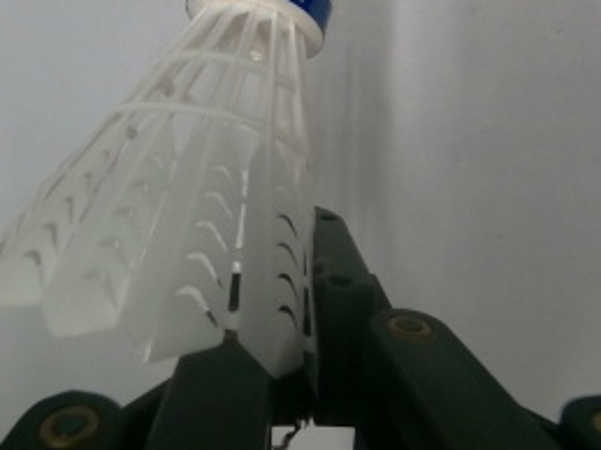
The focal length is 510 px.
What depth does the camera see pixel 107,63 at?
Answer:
15.0 cm
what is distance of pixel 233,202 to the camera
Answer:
6.7 cm
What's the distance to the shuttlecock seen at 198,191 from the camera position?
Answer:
6.4 cm
